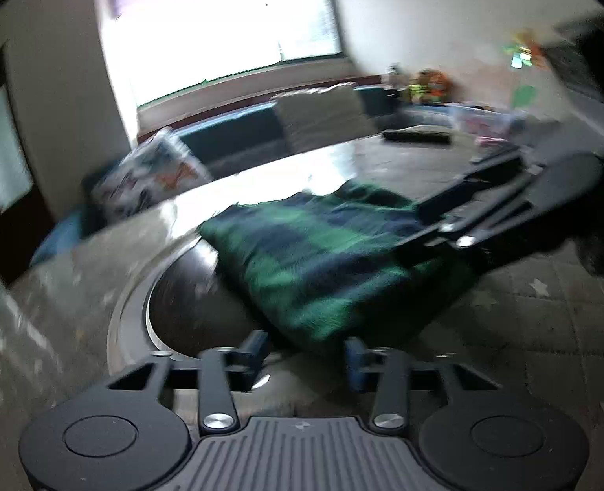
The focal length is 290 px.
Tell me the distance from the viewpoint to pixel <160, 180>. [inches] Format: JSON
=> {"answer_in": 55.6}
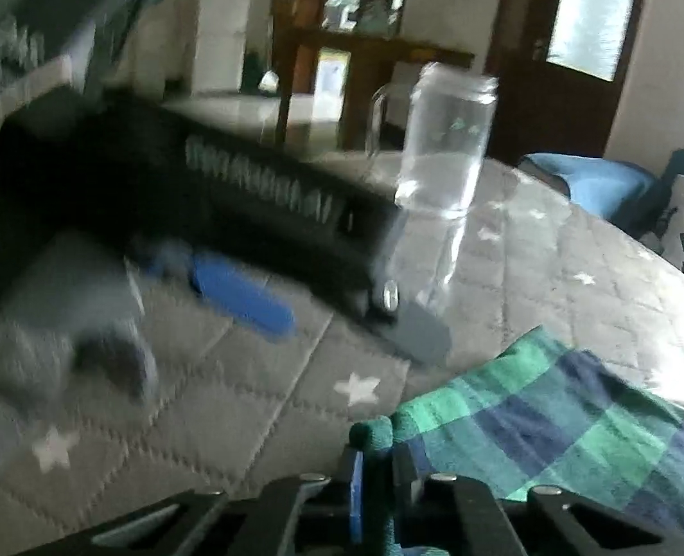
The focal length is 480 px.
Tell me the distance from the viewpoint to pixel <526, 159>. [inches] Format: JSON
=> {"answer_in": 53.1}
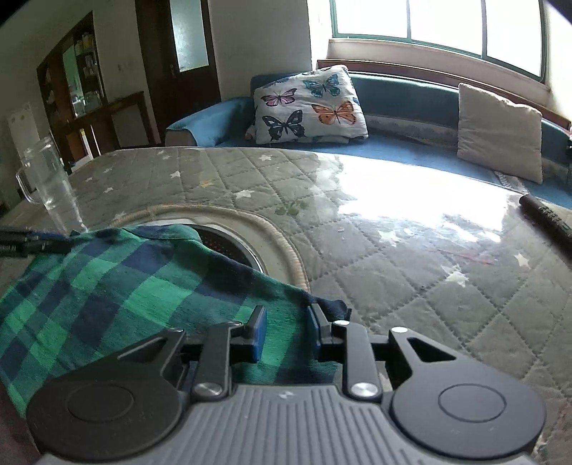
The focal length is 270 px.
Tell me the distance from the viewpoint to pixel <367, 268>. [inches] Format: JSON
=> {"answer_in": 8.1}
